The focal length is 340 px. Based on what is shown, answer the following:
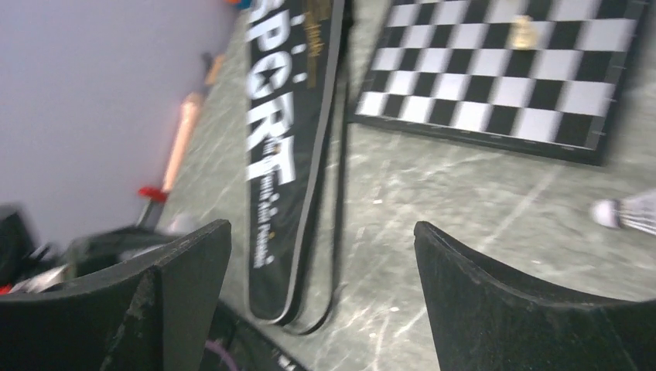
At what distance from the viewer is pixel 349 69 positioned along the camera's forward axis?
0.556m

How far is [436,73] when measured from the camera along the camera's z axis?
0.444 metres

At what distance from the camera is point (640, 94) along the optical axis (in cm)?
33.7

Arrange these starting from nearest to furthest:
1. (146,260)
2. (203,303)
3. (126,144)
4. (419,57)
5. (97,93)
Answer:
(146,260) → (203,303) → (419,57) → (97,93) → (126,144)

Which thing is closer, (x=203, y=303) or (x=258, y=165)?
(x=203, y=303)

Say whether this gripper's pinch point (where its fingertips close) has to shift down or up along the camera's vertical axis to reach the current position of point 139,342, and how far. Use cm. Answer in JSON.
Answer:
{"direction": "down", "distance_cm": 1.9}

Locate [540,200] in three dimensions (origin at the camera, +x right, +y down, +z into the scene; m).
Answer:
(0.225, 0.018, 0.364)

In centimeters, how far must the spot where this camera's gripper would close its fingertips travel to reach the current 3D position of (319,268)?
36.6

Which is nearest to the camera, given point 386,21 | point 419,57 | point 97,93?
point 419,57

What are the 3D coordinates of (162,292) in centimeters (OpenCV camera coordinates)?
(-4.6, 2.9, 8.9)

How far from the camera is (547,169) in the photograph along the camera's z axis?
0.367 m

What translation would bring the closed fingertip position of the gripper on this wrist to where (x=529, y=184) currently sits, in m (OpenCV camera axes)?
(0.224, -0.018, 0.224)

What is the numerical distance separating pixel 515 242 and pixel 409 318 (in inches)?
6.05

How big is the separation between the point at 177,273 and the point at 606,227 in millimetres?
390

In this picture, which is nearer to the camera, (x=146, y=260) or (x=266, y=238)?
(x=146, y=260)

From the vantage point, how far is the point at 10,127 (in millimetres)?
567

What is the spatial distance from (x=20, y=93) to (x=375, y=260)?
2.143ft

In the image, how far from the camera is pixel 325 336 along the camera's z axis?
1.531 ft

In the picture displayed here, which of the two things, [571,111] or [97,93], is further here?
[97,93]

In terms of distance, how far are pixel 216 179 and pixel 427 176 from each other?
438 mm

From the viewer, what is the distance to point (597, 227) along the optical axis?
13.03 inches

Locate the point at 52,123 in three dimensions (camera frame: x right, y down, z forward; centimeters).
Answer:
(-51.6, -11.1, 60.9)

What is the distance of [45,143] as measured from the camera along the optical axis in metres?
0.608

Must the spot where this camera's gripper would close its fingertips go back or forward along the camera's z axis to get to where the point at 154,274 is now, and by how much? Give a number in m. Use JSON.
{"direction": "back", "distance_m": 0.064}

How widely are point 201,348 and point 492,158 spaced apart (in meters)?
0.380

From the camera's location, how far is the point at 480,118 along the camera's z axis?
1.311ft

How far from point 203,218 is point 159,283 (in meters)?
0.633
